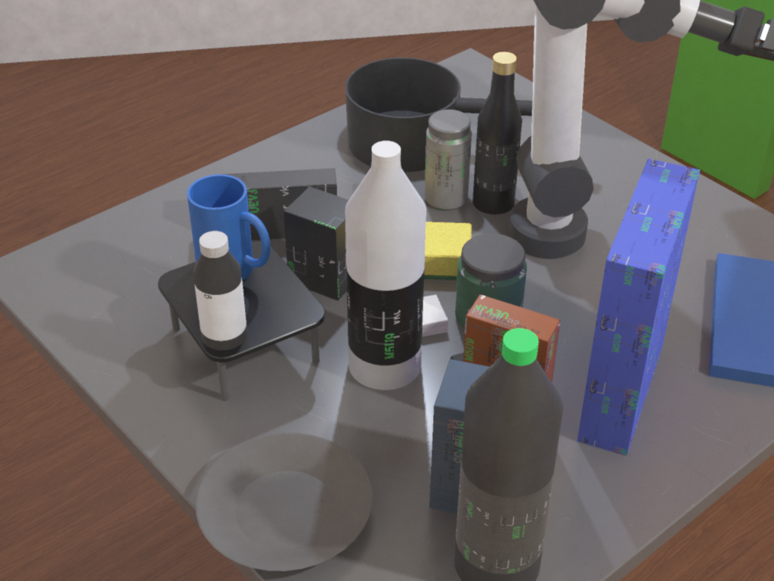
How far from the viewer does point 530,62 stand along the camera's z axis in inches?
141.92

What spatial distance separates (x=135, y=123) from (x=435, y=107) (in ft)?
5.565

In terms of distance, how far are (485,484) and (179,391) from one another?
46.6cm

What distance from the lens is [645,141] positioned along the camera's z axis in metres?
3.284

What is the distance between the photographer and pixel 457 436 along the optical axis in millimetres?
1193

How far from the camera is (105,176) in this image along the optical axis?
10.312ft

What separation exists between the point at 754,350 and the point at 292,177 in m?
0.628

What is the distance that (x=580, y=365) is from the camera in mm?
1444

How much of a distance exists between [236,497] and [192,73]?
2.460 meters

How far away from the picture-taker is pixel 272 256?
57.97 inches

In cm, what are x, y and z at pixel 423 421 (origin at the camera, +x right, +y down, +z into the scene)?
(4.2, 15.1, 137.2)

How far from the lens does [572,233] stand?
62.33 inches

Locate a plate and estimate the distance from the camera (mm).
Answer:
[283,501], 1277 mm

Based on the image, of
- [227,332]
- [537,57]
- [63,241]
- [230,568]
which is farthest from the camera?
[230,568]

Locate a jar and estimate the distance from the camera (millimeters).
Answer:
(447,160), 1617 millimeters

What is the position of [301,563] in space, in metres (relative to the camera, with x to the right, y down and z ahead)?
(-0.086, 0.274, 1.197)

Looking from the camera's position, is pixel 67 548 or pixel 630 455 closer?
pixel 630 455

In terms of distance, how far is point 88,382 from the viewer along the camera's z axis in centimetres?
141.7

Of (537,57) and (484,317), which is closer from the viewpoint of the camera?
(484,317)
